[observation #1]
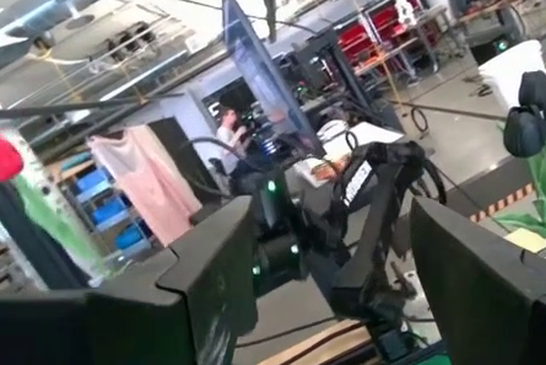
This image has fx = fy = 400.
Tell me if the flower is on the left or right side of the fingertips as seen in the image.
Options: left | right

right

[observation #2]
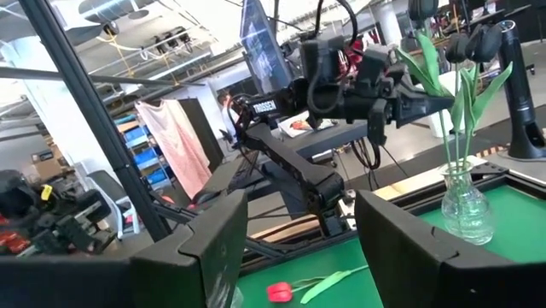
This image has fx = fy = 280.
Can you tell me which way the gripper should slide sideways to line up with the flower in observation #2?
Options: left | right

right

